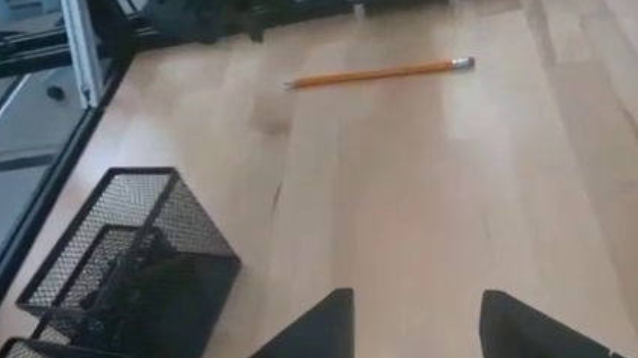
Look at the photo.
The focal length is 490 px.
**Question:** The orange pencil at (457, 64), left of the hand or right of it?
**Answer:** Right.

**Question:** Tell me how far into the scene the orange pencil at (457, 64) sits, measured from the camera.
**Answer:** 0.493 m.

